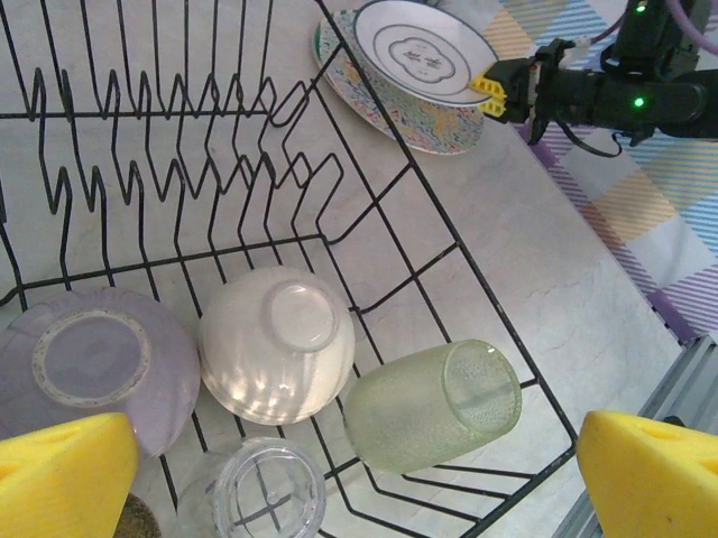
From the look of it, the spot at pixel (370, 179) is 0.500 m from the camera.
The distance between the lens and the spot at pixel (196, 280) is 0.355 m.
The distance between the lens and the lilac bowl @ (95, 364) is 0.215 m.
The z-distance from the camera to the cream bowl @ (276, 343) is 0.267 m.
For the spot at pixel (414, 370) versus the spot at pixel (358, 202), closer to the camera is the spot at pixel (414, 370).
The distance from the camera to the spot at pixel (88, 191) is 0.346 m.
